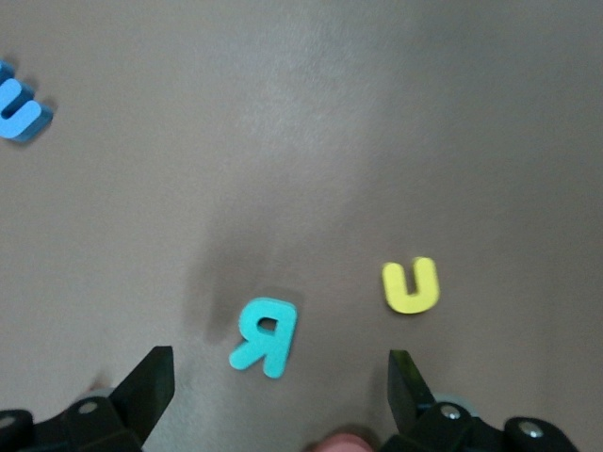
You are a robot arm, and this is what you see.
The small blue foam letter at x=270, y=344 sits 12 mm from the gripper's fingertips.
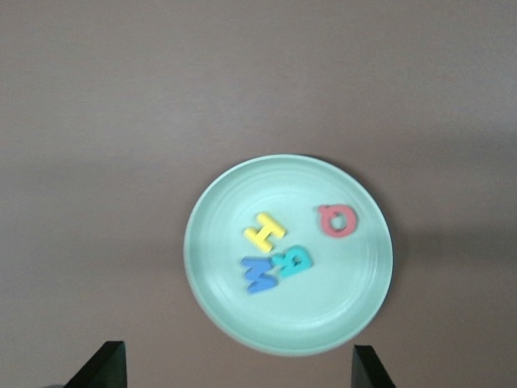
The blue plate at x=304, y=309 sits 239 mm from the gripper's fingertips.
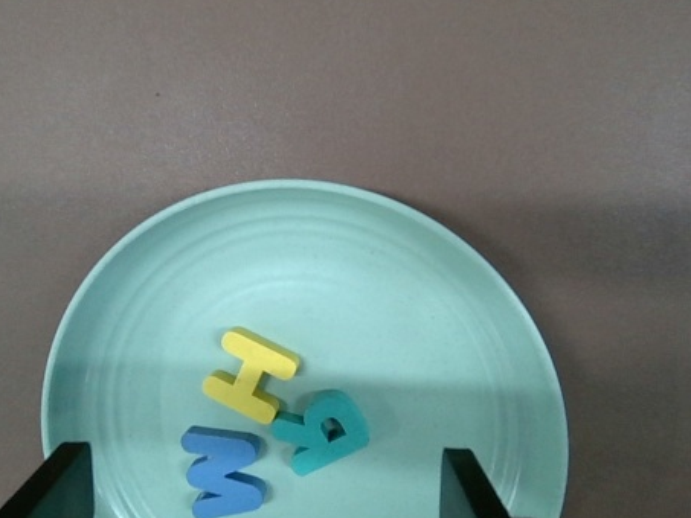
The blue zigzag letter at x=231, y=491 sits 90 mm from the gripper's fingertips.
